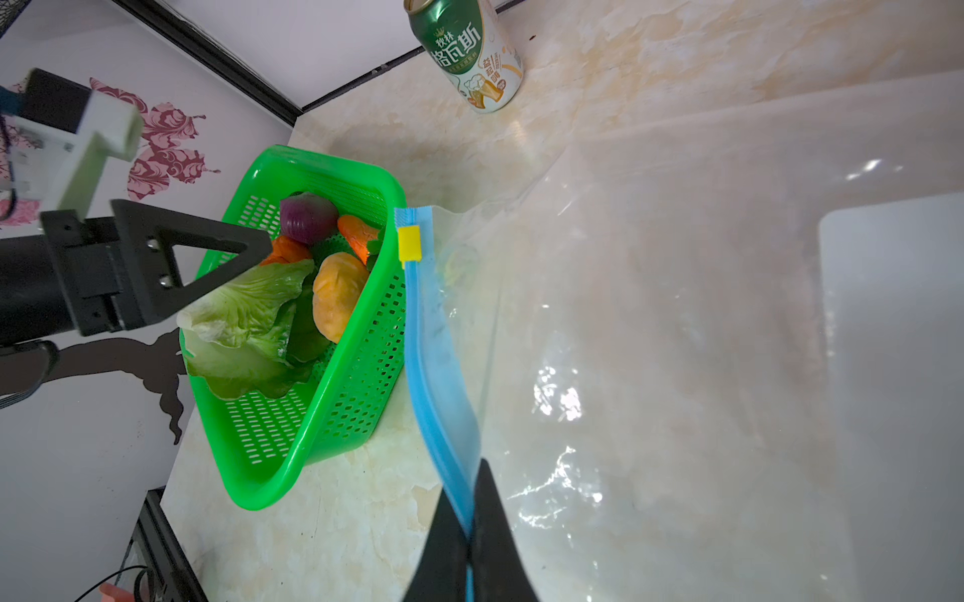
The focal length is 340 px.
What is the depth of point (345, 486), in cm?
32.4
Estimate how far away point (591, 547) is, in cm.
19.7
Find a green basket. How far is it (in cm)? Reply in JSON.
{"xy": [266, 435], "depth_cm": 31.8}
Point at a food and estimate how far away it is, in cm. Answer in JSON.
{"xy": [343, 274], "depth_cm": 33.2}
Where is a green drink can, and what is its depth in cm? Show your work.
Position in the image: (463, 38)
Opposite edges: (436, 63), (500, 25)
Size in pixels = sqrt((500 - 436)^2 + (63 - 25)^2) = 74 px
True size: about 6.2 cm
Distance from the camera = focal length * true size / size in pixels = 340 * 6.2 / 74 = 28.5 cm
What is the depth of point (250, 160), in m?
0.694
